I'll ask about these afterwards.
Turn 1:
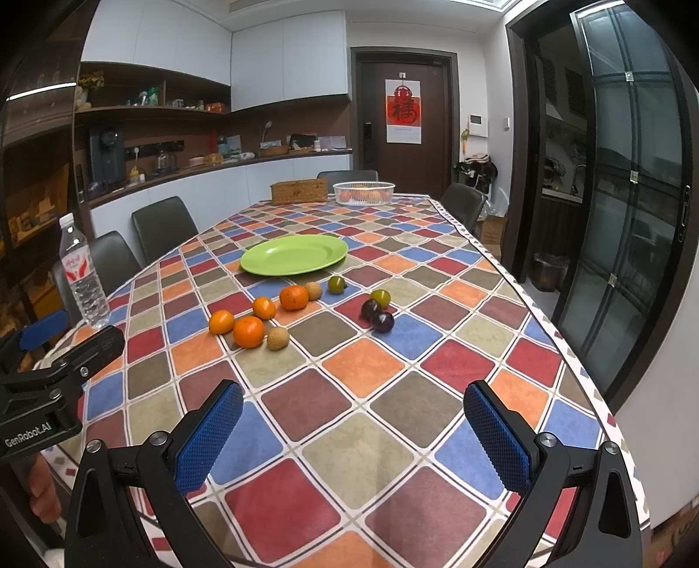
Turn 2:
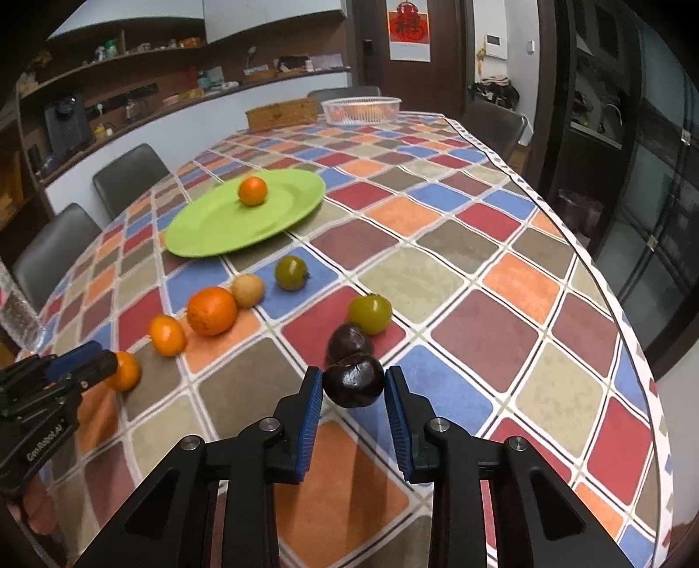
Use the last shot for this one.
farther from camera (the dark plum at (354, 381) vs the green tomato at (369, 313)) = the green tomato
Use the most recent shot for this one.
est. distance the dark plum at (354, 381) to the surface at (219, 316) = 0.117 meters
